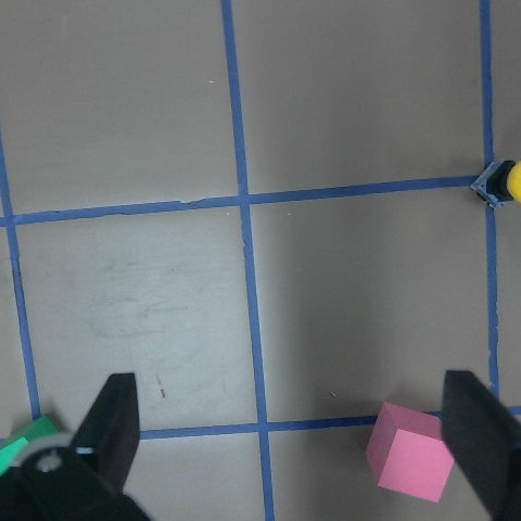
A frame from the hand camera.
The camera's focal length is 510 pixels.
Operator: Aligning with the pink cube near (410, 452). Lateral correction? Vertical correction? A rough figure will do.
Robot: right: 13 centimetres, down: 20 centimetres
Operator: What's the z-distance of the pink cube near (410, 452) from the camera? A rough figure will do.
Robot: around 47 centimetres
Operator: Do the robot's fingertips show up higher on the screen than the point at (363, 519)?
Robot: yes
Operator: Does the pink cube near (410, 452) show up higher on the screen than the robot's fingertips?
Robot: no
